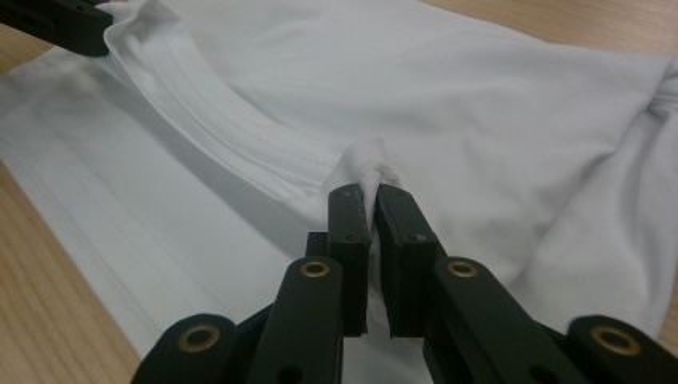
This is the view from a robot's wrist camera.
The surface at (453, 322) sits 6.0 cm from the camera.
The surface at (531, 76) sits 16.4 cm from the camera.
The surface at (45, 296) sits 14.1 cm from the camera.
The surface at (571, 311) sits 9.1 cm from the camera.
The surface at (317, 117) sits 16.9 cm from the camera.
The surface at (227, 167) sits 15.4 cm from the camera.
